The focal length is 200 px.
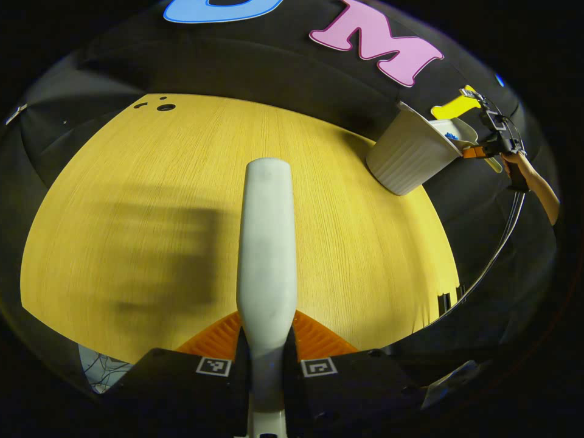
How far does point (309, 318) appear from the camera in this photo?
12.3cm

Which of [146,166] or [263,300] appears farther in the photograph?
[146,166]

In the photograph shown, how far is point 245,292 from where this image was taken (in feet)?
0.338

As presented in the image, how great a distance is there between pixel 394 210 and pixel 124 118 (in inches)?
30.94

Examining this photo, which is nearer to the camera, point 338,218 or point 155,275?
point 155,275

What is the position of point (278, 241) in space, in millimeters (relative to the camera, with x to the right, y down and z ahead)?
(-8, 16, 119)

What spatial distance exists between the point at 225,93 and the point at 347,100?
15.54 inches

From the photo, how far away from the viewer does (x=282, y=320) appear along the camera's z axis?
0.325ft

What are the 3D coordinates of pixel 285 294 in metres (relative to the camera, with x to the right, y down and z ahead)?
(-0.003, 0.049, 0.105)

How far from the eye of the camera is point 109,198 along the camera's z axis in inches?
8.32

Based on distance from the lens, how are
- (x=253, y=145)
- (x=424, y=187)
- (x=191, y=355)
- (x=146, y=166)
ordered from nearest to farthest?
(x=191, y=355) → (x=146, y=166) → (x=253, y=145) → (x=424, y=187)

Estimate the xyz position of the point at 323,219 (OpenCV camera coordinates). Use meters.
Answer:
(0.057, 0.000, 0.351)

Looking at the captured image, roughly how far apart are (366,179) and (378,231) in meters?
0.179

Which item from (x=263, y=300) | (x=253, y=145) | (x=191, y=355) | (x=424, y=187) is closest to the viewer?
(x=191, y=355)

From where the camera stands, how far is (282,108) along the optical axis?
1.842ft

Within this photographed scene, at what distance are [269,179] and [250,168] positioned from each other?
0.069ft

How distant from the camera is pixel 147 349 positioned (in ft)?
0.442

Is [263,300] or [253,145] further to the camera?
[253,145]

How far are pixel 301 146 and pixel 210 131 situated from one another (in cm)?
22.4

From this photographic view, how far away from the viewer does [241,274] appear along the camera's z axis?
10.9cm

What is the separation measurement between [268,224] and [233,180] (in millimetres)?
232

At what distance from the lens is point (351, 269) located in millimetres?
315

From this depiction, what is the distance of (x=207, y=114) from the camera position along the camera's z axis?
16.33 inches
